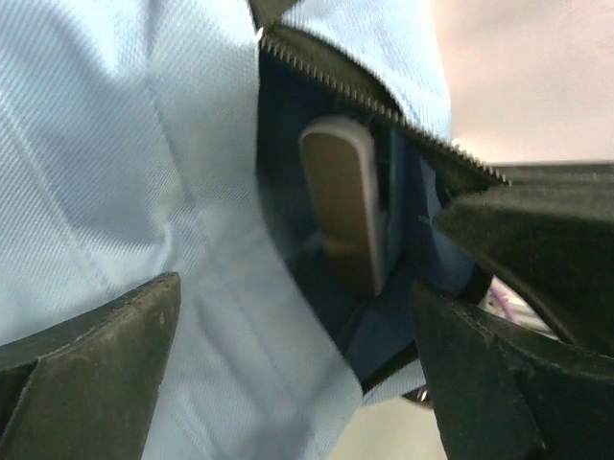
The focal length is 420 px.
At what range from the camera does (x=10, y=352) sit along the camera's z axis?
7.7 centimetres

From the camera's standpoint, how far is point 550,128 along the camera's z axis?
466 millimetres

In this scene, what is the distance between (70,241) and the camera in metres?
0.123

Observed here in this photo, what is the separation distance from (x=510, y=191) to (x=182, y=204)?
3.73 inches

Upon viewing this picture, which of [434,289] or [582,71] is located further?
[582,71]

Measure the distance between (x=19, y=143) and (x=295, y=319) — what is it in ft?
0.329

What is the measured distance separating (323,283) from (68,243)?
8.7 cm

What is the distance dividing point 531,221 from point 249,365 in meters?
0.108

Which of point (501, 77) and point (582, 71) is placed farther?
point (501, 77)

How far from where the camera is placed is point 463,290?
0.123m

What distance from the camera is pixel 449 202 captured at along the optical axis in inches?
3.72

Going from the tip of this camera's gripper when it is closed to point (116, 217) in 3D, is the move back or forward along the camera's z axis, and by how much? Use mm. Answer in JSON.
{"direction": "back", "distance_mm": 22}

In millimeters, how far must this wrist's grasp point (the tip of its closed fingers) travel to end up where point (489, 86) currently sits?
435

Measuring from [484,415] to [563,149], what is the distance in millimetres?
478

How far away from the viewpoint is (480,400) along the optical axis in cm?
9.0

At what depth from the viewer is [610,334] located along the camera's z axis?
0.093 meters

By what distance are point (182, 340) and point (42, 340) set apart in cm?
7.0

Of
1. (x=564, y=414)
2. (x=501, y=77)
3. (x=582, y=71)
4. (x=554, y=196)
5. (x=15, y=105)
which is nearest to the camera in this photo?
(x=564, y=414)

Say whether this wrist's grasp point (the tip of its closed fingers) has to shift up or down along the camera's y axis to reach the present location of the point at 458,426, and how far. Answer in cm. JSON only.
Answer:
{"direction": "down", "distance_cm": 3.0}

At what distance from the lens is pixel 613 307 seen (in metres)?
0.088

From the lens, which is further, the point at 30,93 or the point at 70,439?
the point at 30,93

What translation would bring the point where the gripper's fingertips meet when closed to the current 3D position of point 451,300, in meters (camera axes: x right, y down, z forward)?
(0.045, 0.000, -0.036)

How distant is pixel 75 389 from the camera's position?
0.260ft

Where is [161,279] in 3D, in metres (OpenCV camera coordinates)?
(-0.048, 0.016, 0.134)

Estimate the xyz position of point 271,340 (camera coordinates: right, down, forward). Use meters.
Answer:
(-0.013, 0.040, 0.149)

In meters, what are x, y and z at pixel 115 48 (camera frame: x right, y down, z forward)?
(-0.050, -0.047, 0.106)

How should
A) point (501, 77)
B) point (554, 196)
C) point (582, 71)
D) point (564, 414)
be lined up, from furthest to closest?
point (501, 77) > point (582, 71) > point (554, 196) > point (564, 414)
